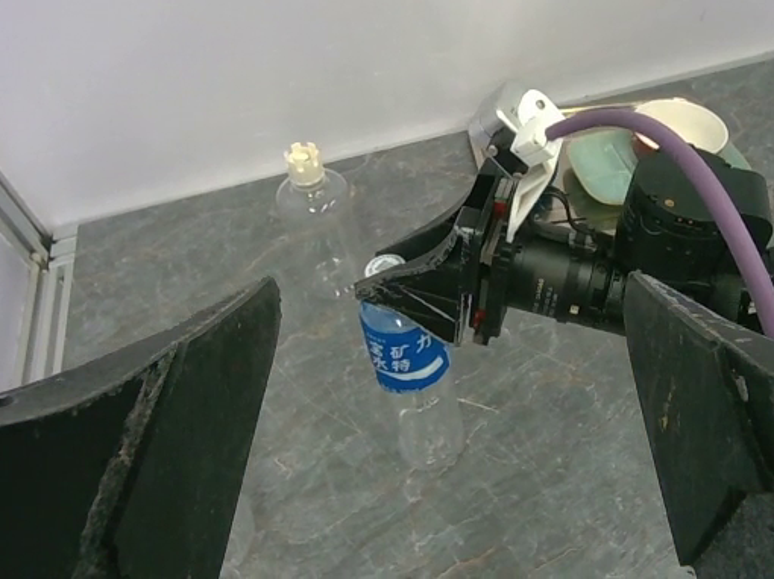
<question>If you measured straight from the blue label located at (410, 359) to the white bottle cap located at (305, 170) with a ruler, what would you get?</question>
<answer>In the real scene, the blue label located at (410, 359) and the white bottle cap located at (305, 170) are separated by 21.0cm, point to point.</answer>
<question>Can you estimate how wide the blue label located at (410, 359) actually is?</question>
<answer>From the image, the width of the blue label located at (410, 359) is estimated at 5.8cm.</answer>
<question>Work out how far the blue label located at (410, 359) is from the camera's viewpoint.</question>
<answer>The depth at the blue label located at (410, 359) is 42.1cm.</answer>
